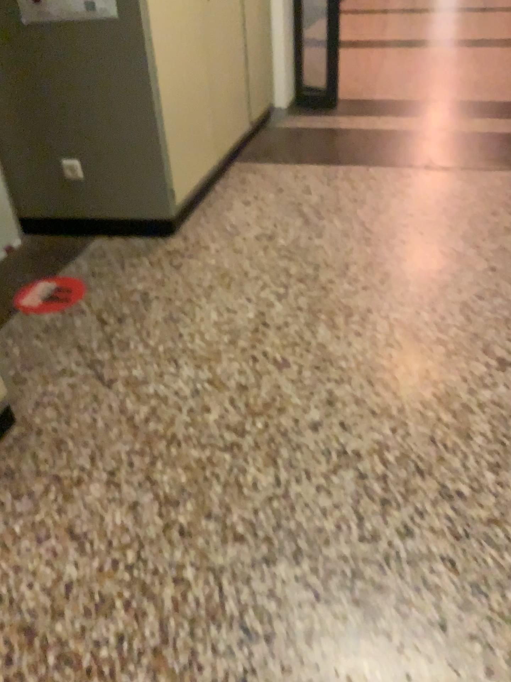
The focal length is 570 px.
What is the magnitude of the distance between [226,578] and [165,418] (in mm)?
595

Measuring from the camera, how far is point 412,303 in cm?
228

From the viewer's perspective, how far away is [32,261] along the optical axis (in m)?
2.78

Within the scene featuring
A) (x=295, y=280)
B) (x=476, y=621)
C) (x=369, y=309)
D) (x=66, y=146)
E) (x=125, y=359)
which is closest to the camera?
(x=476, y=621)

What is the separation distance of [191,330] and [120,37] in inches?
49.2

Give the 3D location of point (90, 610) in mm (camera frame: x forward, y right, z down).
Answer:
(1320, -377, 635)

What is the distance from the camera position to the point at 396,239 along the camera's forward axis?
2.73m

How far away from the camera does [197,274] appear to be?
2570mm

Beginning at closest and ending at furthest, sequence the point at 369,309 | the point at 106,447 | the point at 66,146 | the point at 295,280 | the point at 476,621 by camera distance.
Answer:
the point at 476,621
the point at 106,447
the point at 369,309
the point at 295,280
the point at 66,146

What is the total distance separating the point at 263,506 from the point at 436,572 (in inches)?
17.8

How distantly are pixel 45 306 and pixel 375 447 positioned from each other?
1.50 meters

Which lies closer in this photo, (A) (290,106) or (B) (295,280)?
(B) (295,280)

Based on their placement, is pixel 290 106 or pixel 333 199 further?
pixel 290 106

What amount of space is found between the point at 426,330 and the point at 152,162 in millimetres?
1447

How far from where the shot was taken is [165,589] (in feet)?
4.44

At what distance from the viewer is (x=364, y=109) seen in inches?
178

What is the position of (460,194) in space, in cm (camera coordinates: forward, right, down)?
(313, 113, -76)

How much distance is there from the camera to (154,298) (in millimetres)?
2420

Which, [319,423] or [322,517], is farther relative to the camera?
[319,423]

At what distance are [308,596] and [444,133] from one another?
11.5 ft

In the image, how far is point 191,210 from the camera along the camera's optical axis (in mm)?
3129

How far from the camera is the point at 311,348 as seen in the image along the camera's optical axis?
6.80 ft

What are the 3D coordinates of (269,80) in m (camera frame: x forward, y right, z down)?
(4.10, 0.10, -1.81)
